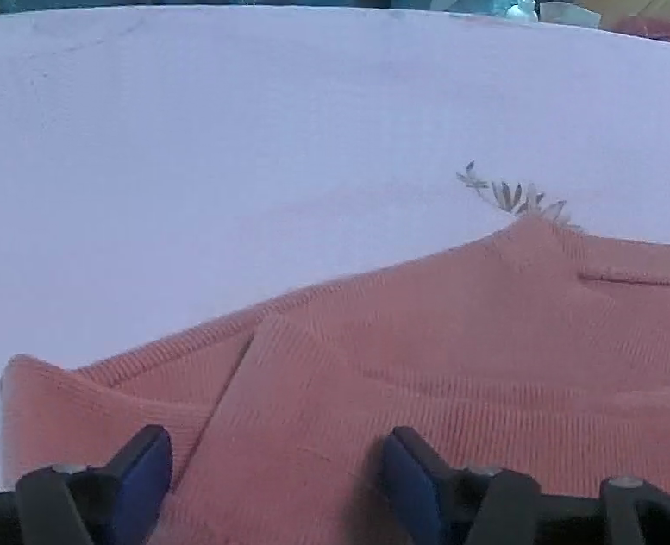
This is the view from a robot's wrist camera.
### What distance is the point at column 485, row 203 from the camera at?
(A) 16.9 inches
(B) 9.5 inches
B

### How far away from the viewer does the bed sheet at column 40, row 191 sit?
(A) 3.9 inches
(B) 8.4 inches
B

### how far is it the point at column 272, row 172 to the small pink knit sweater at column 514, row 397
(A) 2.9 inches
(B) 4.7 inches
B

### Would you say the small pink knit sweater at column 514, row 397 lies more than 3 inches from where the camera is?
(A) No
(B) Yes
B

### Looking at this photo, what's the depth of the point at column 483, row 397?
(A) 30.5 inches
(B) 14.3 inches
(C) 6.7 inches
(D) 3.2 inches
C

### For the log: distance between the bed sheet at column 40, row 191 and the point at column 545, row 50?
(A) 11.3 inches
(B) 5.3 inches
A

